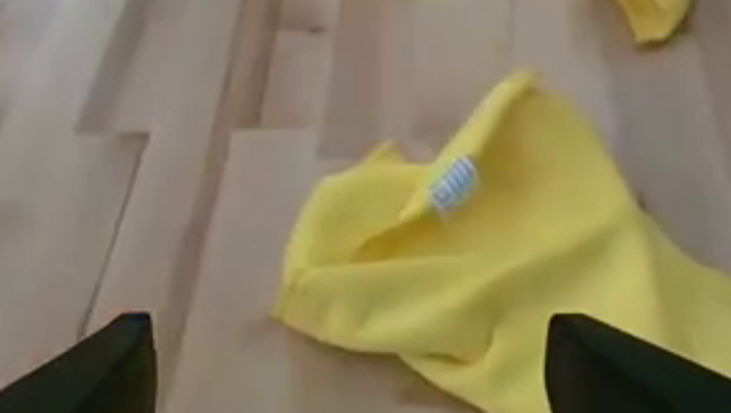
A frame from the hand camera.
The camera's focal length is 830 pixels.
In the comparison between pixel (299, 90) and pixel (347, 240), the closer to the camera is pixel (347, 240).
Ranking pixel (159, 182) and pixel (19, 401) by depth, the farther comes out as pixel (159, 182).
The distance from the camera to pixel (194, 271) is 35.3 cm.
